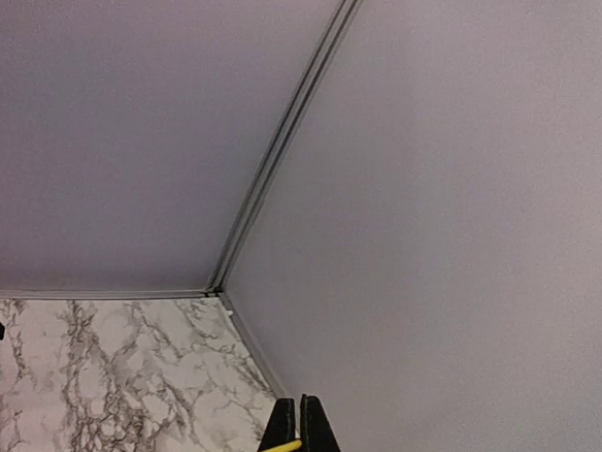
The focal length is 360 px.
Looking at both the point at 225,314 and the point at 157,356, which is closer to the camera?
the point at 157,356

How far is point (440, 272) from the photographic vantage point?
1.557 feet

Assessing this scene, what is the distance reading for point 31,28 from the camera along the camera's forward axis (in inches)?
14.52

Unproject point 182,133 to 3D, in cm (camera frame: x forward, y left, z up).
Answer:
(63.4, 22.3, 17.5)

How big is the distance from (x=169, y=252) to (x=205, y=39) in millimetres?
468

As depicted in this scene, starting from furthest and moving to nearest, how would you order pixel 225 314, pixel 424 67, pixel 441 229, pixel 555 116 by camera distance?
pixel 225 314 > pixel 424 67 > pixel 441 229 > pixel 555 116

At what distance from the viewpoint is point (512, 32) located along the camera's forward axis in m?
0.393

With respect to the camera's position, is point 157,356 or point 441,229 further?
point 157,356

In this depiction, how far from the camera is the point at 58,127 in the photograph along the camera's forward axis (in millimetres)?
486

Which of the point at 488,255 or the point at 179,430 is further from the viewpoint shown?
the point at 179,430

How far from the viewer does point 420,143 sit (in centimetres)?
51.4

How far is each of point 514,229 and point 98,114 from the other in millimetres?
657

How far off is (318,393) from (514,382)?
1.219 ft

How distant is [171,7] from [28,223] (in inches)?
18.48

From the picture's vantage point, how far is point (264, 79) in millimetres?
662

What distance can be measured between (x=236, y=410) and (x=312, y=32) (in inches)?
29.63

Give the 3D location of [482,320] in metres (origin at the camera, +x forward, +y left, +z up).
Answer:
(0.419, -0.242, -0.124)

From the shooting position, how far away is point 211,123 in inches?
25.87

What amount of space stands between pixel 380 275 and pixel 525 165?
275mm

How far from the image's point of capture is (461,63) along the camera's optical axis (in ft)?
1.512

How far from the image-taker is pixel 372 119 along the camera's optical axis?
58.5 centimetres

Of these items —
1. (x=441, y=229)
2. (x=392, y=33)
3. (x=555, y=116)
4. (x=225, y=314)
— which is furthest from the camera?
(x=225, y=314)

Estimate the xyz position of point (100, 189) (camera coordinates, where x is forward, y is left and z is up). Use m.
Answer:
(0.595, 0.377, 0.070)
